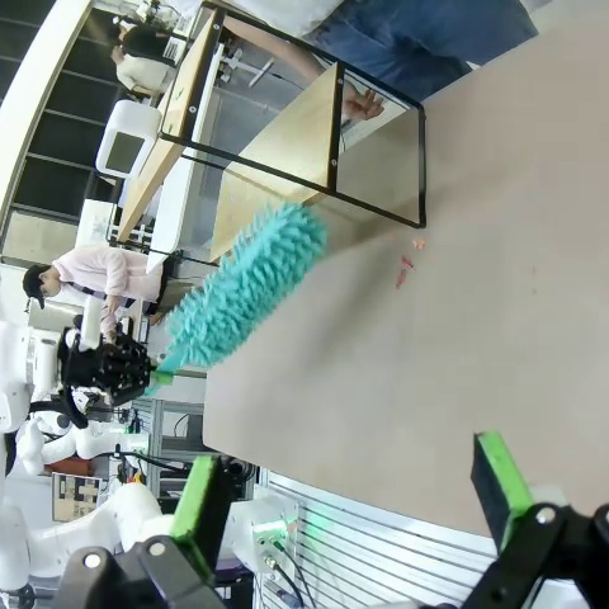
Does the duster at 242,289 measure less than 40 millimeters from side to side? -> no
Let me know the depth of the duster at 242,289. In mm, please. -> Roughly 584 millimeters from the viewpoint.
